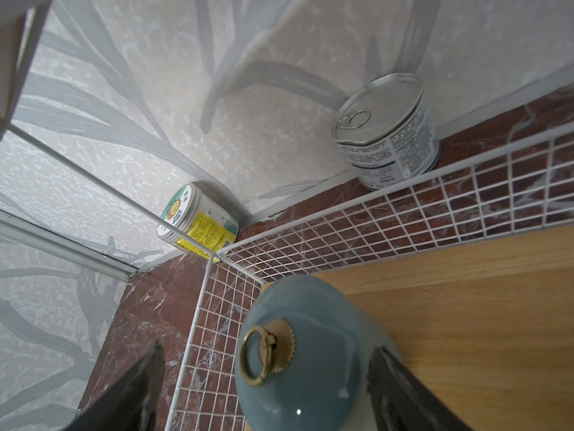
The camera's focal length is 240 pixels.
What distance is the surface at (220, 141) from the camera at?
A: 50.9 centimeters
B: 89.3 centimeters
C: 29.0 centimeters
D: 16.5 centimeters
C: 29.0 centimeters
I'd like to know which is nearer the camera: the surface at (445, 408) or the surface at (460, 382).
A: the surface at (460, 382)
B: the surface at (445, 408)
B: the surface at (445, 408)
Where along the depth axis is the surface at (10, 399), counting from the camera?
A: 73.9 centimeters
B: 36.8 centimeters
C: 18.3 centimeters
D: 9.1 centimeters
B: 36.8 centimeters
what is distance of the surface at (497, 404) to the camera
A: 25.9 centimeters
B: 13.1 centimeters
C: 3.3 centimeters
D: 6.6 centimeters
B: 13.1 centimeters
